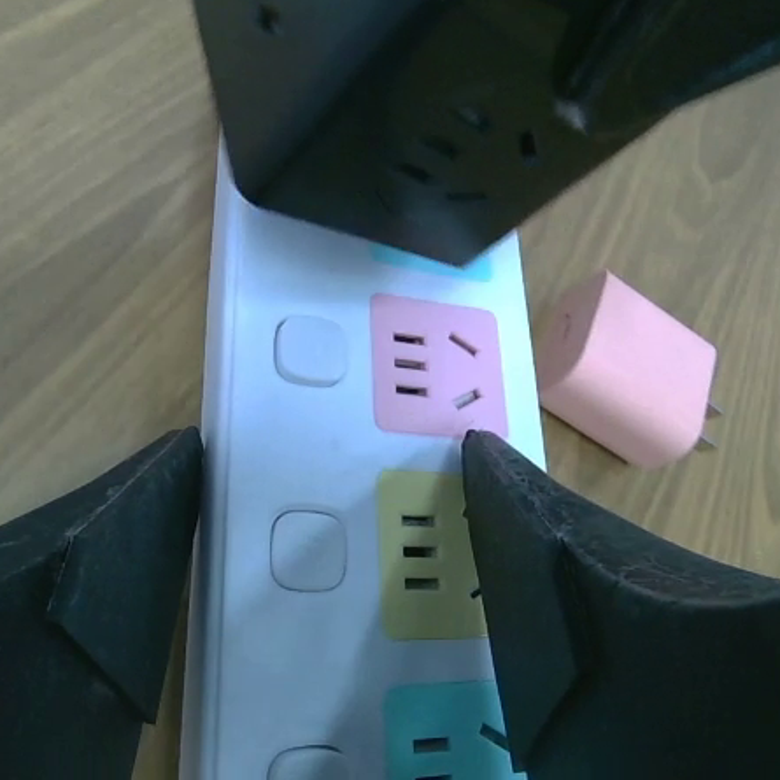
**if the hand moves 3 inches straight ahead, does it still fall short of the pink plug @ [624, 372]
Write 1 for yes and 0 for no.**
0

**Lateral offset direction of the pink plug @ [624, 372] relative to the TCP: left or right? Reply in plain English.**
right

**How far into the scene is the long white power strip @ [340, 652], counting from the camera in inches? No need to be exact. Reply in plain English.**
It's roughly 5 inches from the lens.

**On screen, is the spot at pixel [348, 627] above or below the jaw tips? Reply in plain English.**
The spot at pixel [348, 627] appears below the jaw tips in the picture.

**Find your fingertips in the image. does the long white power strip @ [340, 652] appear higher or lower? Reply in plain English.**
In the image, the long white power strip @ [340, 652] appears lower than the fingertips.

